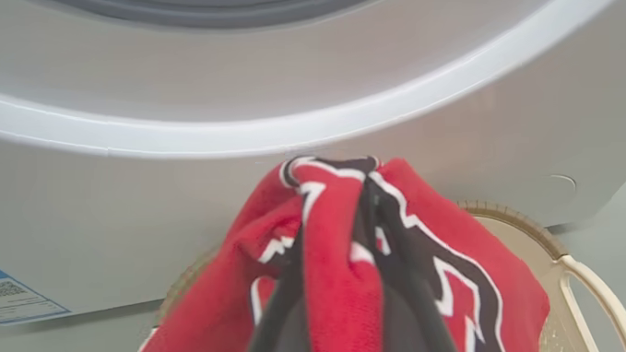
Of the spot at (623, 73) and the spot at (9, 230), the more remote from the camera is the spot at (9, 230).
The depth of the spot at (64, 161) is 24.7 centimeters.
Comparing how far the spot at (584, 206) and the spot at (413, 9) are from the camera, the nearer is the spot at (413, 9).
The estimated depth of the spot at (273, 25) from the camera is 21.4 centimeters.
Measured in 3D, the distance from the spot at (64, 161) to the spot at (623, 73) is 32.2 centimeters.
